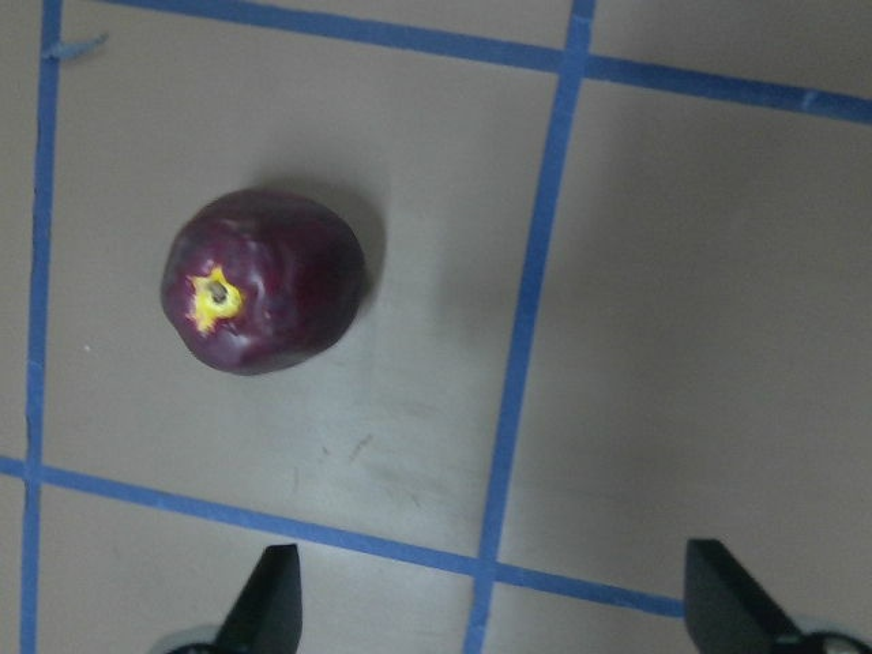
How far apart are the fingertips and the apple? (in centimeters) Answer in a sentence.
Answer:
The distance separating the apple from the fingertips is 12.6 cm.
